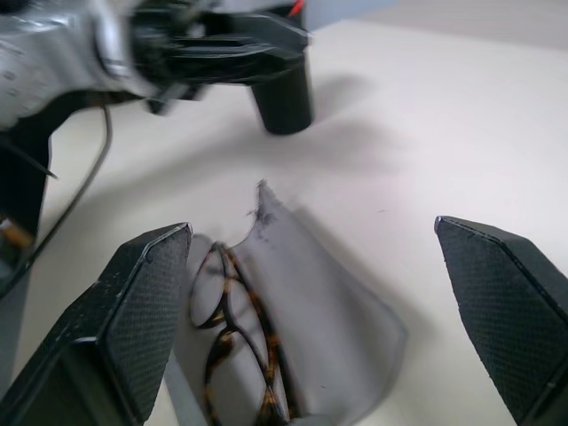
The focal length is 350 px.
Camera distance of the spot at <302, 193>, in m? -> I'd say 0.302 m.
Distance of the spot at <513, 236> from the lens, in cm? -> 7.6 cm from the camera.
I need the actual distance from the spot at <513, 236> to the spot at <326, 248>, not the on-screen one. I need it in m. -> It's about 0.176 m.
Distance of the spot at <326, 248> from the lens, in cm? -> About 25.0 cm from the camera.
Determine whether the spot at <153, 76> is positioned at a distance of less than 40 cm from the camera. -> Yes
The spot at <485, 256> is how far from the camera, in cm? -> 7.8 cm, roughly.
